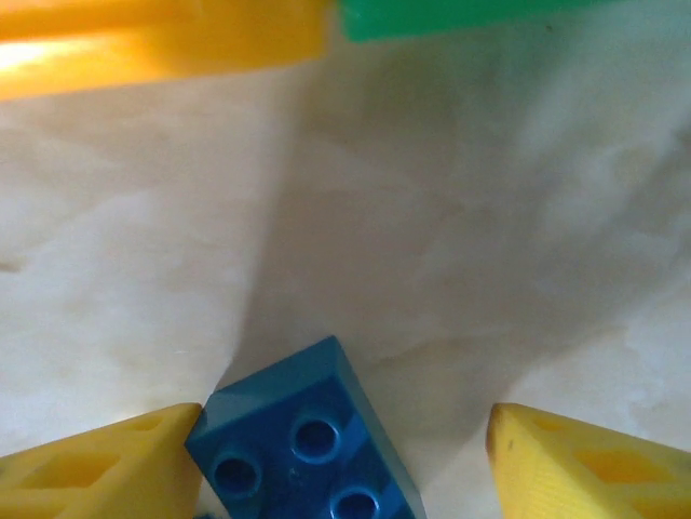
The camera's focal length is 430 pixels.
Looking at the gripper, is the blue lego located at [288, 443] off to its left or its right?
left

